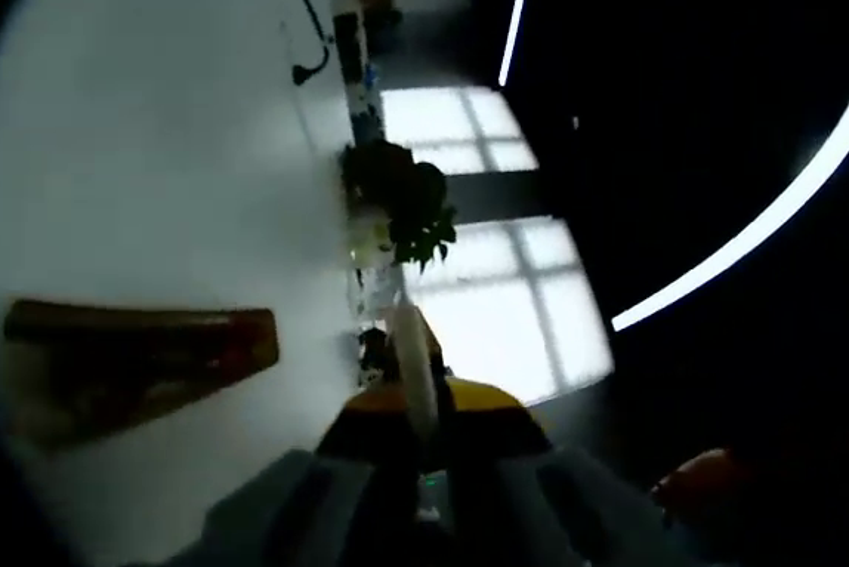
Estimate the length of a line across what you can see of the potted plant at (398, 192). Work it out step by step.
Actual size ≈ 50.1 cm
Opposite edges: (360, 145), (447, 253)
Size in pixels = √((447 − 360)² + (253 − 145)²) = 139 px
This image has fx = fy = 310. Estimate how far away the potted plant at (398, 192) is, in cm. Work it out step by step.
Distance from the camera = focal length × actual size / size in pixels = 310 × 50.1 / 139 = 111.7 cm
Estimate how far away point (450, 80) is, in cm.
417.4
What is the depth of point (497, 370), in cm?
235.1
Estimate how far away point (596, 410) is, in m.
2.208
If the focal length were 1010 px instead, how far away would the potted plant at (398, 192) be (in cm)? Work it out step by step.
Distance from the camera = focal length × actual size / size in pixels = 1010 × 50.1 / 139 = 364.0 cm
